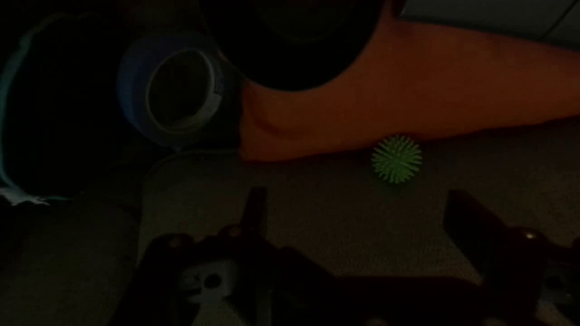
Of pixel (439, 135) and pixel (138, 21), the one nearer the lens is pixel (439, 135).
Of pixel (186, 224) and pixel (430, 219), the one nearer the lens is pixel (430, 219).
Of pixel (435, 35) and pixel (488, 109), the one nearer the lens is pixel (435, 35).
